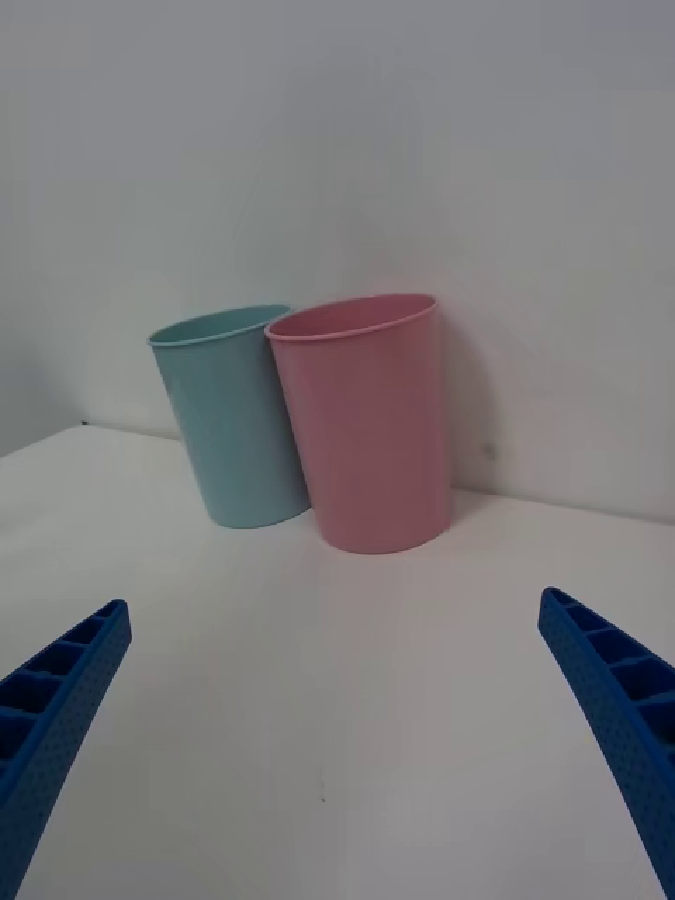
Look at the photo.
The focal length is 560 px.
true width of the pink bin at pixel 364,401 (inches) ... 5.5
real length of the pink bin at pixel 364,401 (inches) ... 10.4
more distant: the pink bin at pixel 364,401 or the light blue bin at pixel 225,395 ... light blue bin
